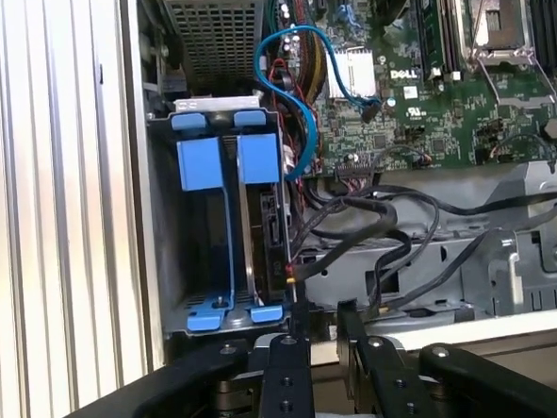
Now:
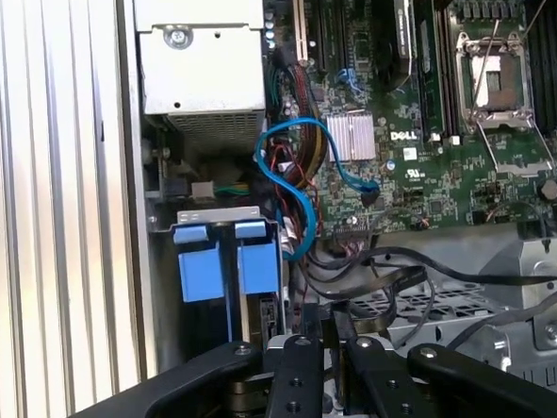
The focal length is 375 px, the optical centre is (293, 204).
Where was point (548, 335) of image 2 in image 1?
[556, 257]
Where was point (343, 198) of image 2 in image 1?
[344, 136]
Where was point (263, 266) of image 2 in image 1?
[263, 156]
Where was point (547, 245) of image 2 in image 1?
[552, 166]
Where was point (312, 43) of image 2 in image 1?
out of view
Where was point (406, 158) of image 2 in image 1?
[407, 96]
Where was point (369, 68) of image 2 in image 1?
[368, 7]
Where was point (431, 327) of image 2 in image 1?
[436, 247]
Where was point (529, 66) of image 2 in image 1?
[529, 6]
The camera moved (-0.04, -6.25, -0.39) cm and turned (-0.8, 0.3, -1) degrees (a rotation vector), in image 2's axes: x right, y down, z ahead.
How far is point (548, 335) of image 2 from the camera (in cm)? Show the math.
Same point in image 1: (556, 257)
Lens distortion: small
Without the rotation = (556, 257) rotated by (0.8, -0.3, 1) degrees = (552, 256)
Shift in y = 256 − 335 = -79 px
Pixels from centre = 256 − 204 = 52 px
Depth = (focal length × move down − pixels from centre × move ahead) ÷ shift = (375 × (-6.25) − 52 × (-0.39)) ÷ (-79) = (-2343.75 − (-20.28)) ÷ (-79) = -2323.47 ÷ (-79) = 29.4 cm
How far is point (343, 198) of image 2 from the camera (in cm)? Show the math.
Same point in image 1: (344, 136)
Lens distortion: small
Without the rotation = (344, 136) rotated by (0.8, -0.3, 1) degrees = (343, 132)
Shift in y = 132 − 198 = -66 px
Pixels from centre = 132 − 204 = -72 px
Depth = (focal length × move down − pixels from centre × move ahead) ÷ shift = (375 × (-6.25) − (-72) × (-0.39)) ÷ (-66) = (-2343.75 − 28.08) ÷ (-66) = -2371.83 ÷ (-66) = 35.9 cm
